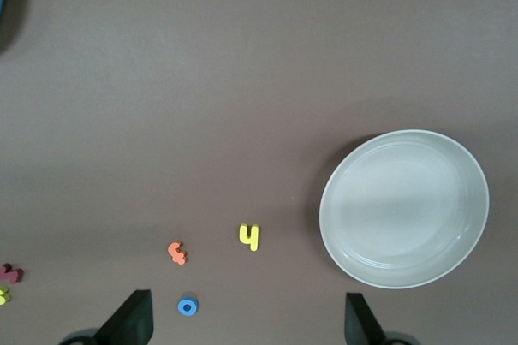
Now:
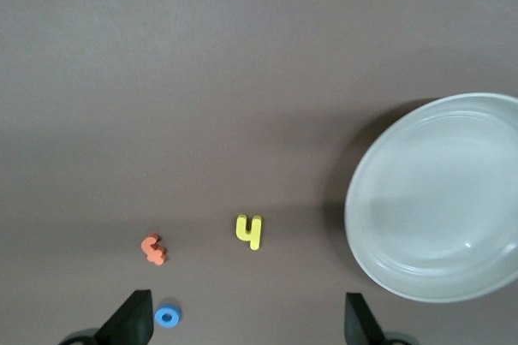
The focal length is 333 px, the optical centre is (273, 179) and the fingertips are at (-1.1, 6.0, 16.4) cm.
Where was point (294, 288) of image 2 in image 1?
[287, 282]
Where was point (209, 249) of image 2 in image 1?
[219, 251]
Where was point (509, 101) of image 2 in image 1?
[434, 135]
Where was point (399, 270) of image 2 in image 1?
[365, 264]
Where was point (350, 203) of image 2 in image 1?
[323, 211]
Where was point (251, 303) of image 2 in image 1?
[253, 295]
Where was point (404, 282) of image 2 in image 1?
[370, 274]
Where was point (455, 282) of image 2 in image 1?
[411, 272]
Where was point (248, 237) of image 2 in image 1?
[249, 241]
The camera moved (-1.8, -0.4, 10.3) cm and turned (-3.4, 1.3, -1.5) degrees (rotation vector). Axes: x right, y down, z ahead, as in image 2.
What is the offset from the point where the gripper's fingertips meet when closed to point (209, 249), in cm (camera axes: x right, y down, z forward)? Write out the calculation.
In image 1: (219, 251)
Lens distortion: small
With the camera's turn undone = (219, 251) rotated by (3.4, -1.3, 1.5) degrees = (210, 229)
Disparity in y = 229 − 249 = -20 px
Pixels from centre = 229 − 179 = 50 px
Depth = (focal length × move down − pixels from centre × move ahead) ÷ disparity = (333 × (-0.4) − 50 × 10.3) ÷ (-20) = (-133.2 − 515) ÷ (-20) = -648.2 ÷ (-20) = 32.4 cm
Right of the camera = (x − centre x) × depth ÷ focal length = (209 − 273) × 32.4 ÷ 333 = -6.2 cm
Down from the camera = (y − centre y) × depth ÷ focal length = (249 − 179) × 32.4 ÷ 333 = 6.8 cm
From the fingertips = (right, down, depth) − fingertips = (-6.2, 6.8, 32.4) − (-1.1, 6.0, 16.4) = (-5.1, 0.8, 16.0) cm
Between the fingers? no
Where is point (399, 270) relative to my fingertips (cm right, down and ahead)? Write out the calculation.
In image 1: (365, 264)
Lens distortion: small
With the camera's turn undone = (365, 264) rotated by (3.4, -1.3, 1.5) degrees = (354, 245)
Disparity in x = 354 − 399 = -45 px
Pixels from centre = 354 − 273 = 81 px
Depth = (focal length × move right − pixels from centre × move ahead) ÷ disparity = (333 × (-1.8) − 81 × 10.3) ÷ (-45) = (-599.4 − 834.3) ÷ (-45) = -1433.7 ÷ (-45) = 31.9 cm
Right of the camera = (x − centre x) × depth ÷ focal length = (399 − 273) × 31.9 ÷ 333 = 12.1 cm
Down from the camera = (y − centre y) × depth ÷ focal length = (270 − 179) × 31.9 ÷ 333 = 8.7 cm
From the fingertips = (right, down, depth) − fingertips = (12.1, 8.7, 31.9) − (-1.1, 6.0, 16.4) = (13.2, 2.7, 15.5) cm
Between the fingers? no
